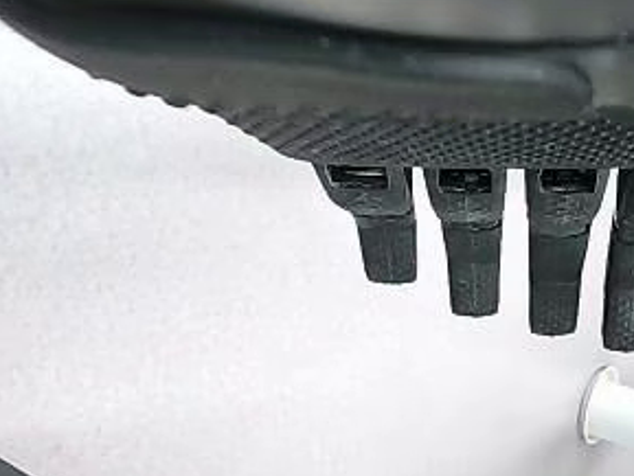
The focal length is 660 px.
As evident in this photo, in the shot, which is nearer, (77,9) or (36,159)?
(77,9)

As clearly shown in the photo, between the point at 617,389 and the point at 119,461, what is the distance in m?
1.420

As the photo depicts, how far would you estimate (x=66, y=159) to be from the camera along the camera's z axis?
2.445 ft

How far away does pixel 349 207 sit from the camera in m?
0.148

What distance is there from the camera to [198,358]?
84.9cm

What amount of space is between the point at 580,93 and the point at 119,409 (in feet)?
2.598

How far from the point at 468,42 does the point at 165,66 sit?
26mm

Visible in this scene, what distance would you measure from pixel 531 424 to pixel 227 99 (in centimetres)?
156.0

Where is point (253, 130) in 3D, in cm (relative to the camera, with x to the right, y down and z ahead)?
(-0.7, -1.2, 8.9)

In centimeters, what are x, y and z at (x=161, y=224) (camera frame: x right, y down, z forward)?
(-16.0, -0.9, 81.0)

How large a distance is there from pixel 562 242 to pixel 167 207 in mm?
702

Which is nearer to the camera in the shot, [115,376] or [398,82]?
[398,82]

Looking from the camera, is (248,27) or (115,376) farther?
(115,376)

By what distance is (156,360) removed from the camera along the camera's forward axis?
81.5 centimetres

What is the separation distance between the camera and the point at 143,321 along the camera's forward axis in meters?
0.803

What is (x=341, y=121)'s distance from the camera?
0.283 feet

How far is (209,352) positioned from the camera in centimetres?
85.7

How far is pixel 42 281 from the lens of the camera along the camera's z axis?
733 millimetres

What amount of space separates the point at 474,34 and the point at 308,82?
1.5 centimetres

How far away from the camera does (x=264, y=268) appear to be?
905mm

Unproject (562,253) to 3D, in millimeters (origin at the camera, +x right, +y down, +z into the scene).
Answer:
(57, 2, 151)
